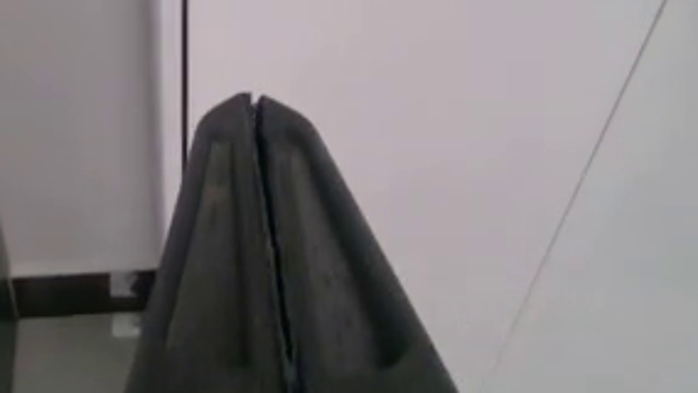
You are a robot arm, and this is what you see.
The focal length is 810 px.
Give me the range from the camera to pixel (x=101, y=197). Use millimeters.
588 mm
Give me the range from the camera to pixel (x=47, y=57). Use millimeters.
486 mm
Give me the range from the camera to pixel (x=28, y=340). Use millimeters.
639 mm
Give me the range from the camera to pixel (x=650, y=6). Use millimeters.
364 mm
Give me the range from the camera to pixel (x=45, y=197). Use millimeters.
576 mm
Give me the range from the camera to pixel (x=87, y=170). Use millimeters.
566 mm
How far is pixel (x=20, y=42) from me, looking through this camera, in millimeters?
473 mm
